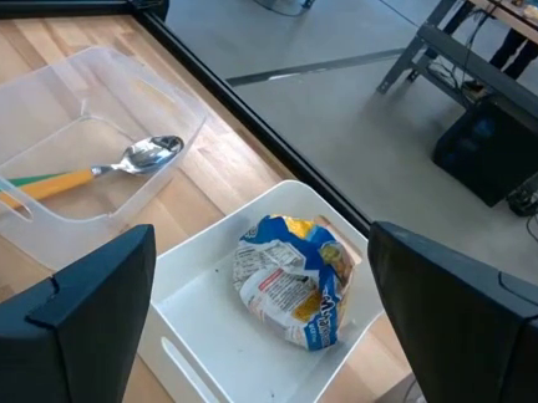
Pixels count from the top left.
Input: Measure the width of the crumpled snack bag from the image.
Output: That'd be about 8.8 centimetres.
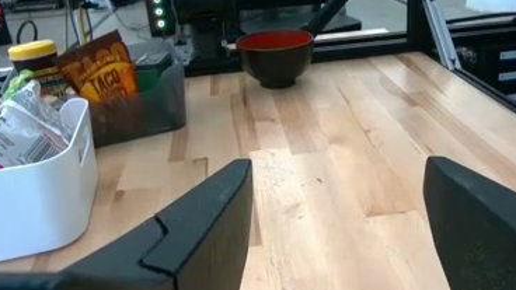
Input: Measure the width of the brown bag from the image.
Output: That'd be about 6.8 centimetres.
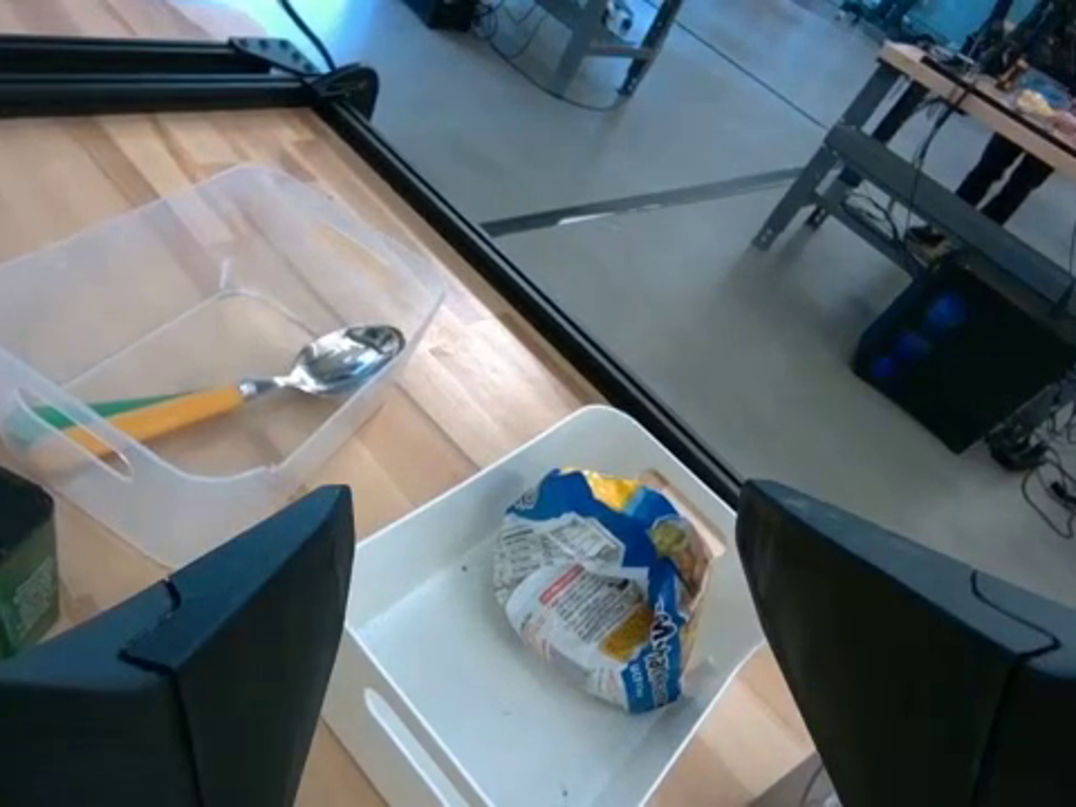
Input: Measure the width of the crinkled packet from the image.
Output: That'd be about 8.8 centimetres.
